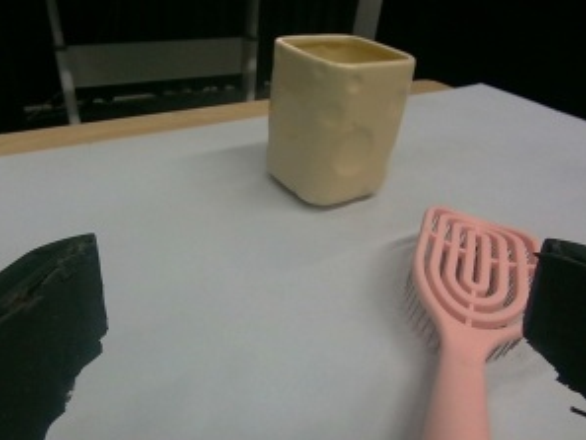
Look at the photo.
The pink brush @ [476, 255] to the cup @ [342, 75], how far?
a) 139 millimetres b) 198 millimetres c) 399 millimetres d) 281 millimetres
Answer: a
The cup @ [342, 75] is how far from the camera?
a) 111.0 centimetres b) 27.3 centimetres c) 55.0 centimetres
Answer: b
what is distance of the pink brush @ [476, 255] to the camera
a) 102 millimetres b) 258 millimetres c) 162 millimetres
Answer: b
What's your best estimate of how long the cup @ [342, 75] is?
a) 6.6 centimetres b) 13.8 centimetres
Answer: b
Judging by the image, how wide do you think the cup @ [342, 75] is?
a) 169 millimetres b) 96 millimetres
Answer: b
